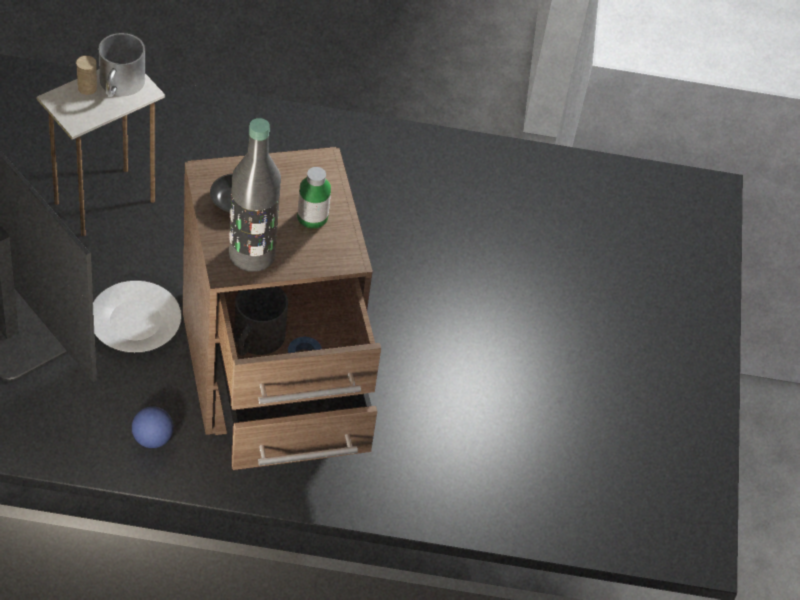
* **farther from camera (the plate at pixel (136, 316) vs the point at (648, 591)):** the point at (648, 591)
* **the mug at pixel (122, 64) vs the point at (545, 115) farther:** the point at (545, 115)
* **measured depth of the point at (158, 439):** 3.22 m
